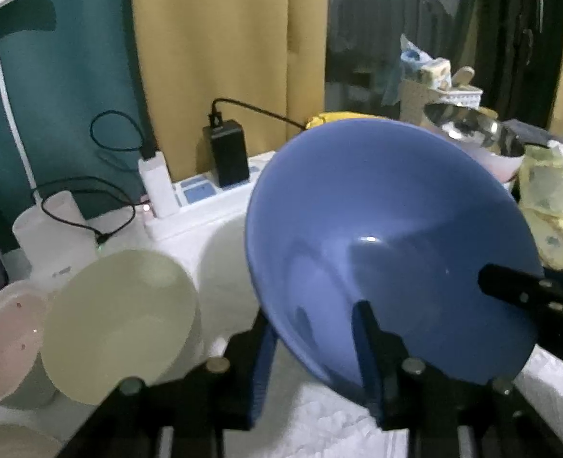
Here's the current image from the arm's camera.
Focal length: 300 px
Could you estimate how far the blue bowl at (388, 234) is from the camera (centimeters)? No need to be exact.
21
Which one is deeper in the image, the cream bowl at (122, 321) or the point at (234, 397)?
cream bowl at (122, 321)
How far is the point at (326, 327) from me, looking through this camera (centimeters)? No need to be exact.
17
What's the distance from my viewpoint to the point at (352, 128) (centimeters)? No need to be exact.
18
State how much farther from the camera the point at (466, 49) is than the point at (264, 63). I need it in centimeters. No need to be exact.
53
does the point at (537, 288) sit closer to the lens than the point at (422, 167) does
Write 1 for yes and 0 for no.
1
